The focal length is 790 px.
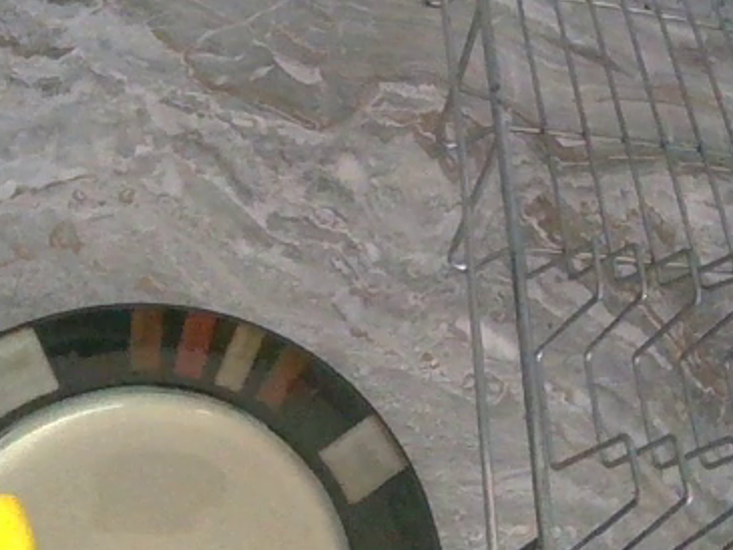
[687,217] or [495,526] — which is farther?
[687,217]

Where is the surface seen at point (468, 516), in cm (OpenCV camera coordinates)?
(4.5, 10.5, 34.4)

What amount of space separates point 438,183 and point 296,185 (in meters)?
0.078

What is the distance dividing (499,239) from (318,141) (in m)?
0.109

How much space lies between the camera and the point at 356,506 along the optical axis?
1.042ft

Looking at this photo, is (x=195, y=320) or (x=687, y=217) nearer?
(x=195, y=320)

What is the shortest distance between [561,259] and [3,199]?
0.271 metres

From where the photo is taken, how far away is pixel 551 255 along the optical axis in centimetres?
41.8

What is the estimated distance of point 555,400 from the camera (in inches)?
14.93

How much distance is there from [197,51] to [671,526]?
339 millimetres

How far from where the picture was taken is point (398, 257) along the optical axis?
1.296 ft

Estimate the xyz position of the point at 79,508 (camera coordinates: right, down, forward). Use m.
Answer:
(-0.106, 0.086, 0.301)

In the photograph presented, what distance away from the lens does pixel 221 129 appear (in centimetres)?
40.5

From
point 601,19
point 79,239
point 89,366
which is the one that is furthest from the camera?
point 601,19

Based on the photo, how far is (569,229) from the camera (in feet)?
1.409

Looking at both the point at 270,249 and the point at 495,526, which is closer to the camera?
the point at 495,526

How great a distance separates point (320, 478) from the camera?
1.055 ft

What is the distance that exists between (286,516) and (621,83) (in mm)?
344

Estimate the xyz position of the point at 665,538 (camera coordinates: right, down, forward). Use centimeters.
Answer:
(13.9, 12.2, 36.1)

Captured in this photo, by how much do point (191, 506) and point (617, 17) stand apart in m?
0.418

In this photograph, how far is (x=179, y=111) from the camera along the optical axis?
15.90 inches

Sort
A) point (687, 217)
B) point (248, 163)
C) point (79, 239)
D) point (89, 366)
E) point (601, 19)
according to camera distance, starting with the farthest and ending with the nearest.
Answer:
point (601, 19) > point (687, 217) > point (248, 163) > point (79, 239) > point (89, 366)

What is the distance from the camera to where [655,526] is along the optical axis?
33.1 cm
